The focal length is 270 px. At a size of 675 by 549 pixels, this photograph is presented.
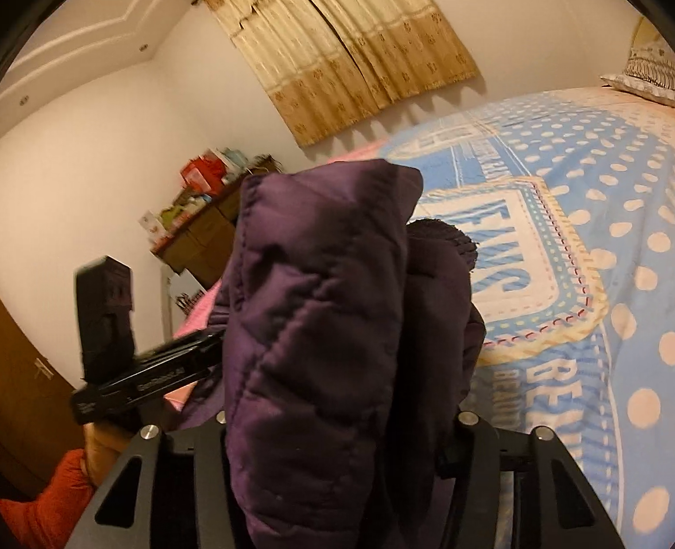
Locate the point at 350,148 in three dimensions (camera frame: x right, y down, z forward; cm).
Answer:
(9.4, -100.4, 199.9)

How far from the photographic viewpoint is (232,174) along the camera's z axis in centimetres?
213.5

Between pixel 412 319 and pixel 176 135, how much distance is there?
2842 millimetres

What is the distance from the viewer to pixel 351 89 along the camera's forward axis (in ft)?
5.27

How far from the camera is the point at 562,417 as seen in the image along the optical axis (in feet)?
0.36

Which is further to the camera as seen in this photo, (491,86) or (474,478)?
(491,86)

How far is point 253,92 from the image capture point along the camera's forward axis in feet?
6.12

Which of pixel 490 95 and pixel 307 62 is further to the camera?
pixel 307 62

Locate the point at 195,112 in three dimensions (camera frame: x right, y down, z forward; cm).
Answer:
(-143.9, -166.1, 212.1)

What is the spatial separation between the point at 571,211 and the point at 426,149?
1.723ft

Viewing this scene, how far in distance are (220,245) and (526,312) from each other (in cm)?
181.6

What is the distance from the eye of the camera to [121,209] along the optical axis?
1.58 metres

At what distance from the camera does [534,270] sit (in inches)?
8.31

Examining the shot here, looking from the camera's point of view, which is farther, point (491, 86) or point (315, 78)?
point (315, 78)

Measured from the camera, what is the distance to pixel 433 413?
66mm

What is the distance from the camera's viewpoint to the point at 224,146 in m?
2.31

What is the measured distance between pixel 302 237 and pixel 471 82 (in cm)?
199.3

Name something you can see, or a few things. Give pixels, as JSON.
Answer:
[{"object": "knitted cuff", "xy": [458, 238]}]
